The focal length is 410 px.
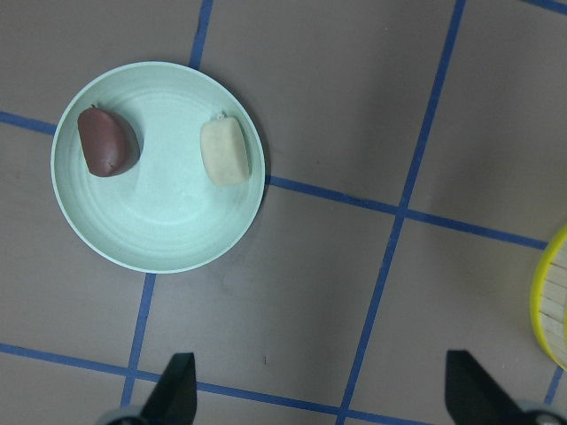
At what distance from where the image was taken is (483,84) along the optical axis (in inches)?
16.66

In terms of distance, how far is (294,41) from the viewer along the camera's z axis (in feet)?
1.327

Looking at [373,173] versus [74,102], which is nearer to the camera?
[74,102]

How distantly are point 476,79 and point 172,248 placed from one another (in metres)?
0.358

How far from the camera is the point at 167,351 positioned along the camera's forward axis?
0.446 metres

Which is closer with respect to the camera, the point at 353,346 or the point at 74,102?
the point at 74,102

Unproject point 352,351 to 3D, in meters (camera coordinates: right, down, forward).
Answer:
(0.073, 0.158, 0.461)

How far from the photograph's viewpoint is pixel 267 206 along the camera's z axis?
1.407 ft

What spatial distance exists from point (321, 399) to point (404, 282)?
0.542 feet

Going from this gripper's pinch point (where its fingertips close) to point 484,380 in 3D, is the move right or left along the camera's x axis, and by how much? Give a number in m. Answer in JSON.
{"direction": "right", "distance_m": 0.047}

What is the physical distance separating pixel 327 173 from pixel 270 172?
59 millimetres

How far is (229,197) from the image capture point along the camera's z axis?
0.419 metres

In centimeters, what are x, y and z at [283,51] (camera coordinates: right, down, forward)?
(-0.4, -15.8, 40.5)

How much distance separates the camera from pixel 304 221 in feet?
1.423

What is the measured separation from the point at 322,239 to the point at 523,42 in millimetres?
290

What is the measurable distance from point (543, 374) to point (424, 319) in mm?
166

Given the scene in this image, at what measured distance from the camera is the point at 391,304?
0.455m

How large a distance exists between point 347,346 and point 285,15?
355 mm

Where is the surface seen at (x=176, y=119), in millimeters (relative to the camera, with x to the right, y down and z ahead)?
(-110, -92, 405)

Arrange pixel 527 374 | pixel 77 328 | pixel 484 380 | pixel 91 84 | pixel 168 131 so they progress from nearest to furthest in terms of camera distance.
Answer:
pixel 484 380 → pixel 91 84 → pixel 168 131 → pixel 77 328 → pixel 527 374

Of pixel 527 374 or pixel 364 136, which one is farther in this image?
pixel 527 374

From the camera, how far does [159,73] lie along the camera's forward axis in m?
0.384

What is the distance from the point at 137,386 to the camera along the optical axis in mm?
450

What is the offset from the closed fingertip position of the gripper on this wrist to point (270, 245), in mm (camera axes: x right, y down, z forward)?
(-30, -22, 275)

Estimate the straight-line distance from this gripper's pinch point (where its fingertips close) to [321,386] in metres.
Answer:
0.336

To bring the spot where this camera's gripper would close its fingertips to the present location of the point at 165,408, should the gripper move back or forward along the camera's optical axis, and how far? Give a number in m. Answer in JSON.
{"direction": "back", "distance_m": 0.048}

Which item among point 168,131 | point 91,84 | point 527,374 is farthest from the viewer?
point 527,374
